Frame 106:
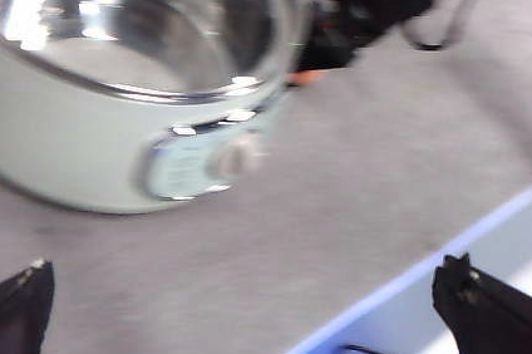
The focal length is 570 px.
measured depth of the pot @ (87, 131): 31.5 cm
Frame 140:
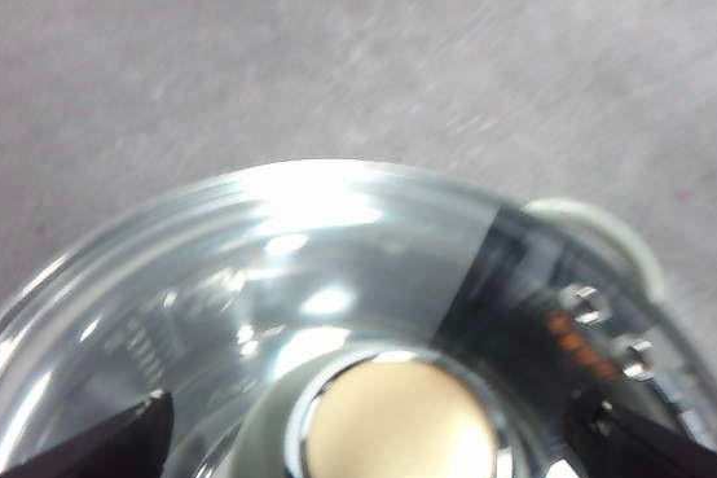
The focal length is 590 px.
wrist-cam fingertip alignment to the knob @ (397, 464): Right: 0.5 cm; down: 0.6 cm
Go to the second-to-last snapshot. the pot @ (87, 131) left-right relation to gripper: Left
